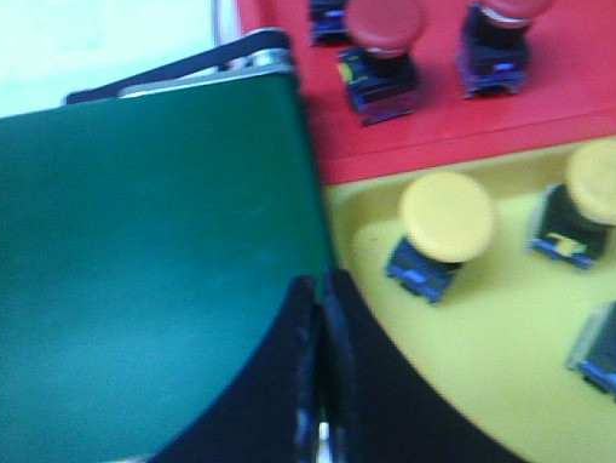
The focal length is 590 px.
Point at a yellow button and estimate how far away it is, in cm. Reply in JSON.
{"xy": [447, 209], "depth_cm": 23.6}
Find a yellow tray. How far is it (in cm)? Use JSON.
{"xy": [490, 348], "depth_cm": 28.6}
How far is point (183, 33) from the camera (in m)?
0.372
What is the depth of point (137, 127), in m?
0.261
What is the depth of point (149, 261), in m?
0.237
